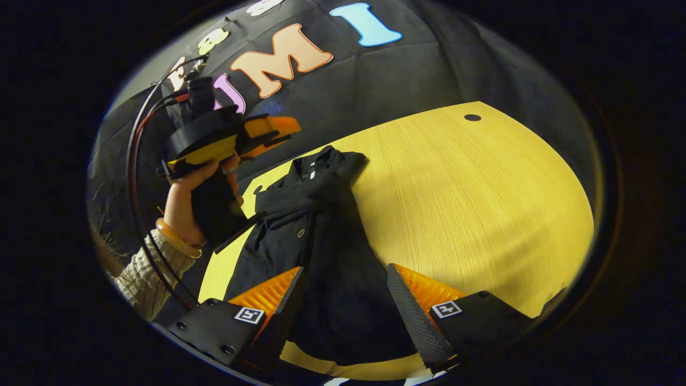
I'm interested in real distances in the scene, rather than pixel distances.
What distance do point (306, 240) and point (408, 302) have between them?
0.25 m

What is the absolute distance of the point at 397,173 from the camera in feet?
1.11

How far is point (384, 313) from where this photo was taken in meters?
0.17

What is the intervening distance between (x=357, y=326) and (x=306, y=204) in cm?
26.5

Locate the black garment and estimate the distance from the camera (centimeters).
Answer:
(321, 230), 32.2 centimeters

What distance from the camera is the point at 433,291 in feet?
0.29

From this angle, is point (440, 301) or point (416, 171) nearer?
point (440, 301)

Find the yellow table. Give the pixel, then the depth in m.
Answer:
[455, 187], 0.246 m

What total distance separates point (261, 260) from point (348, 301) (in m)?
0.22

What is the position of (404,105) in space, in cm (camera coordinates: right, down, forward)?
(25.1, -44.6, 52.9)

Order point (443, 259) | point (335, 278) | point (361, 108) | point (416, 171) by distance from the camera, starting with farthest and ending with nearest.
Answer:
point (361, 108) → point (416, 171) → point (335, 278) → point (443, 259)

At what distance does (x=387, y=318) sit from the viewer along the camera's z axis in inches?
6.61

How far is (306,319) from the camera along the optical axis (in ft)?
0.68

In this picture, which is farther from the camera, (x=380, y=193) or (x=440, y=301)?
(x=380, y=193)

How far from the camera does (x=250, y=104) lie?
22.24 inches

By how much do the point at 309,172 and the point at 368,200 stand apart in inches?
9.68

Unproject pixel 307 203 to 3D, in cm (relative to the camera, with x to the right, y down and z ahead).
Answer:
(-6.1, -1.5, 34.9)

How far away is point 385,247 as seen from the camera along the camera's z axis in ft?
0.81

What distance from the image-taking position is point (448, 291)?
8.6 centimetres
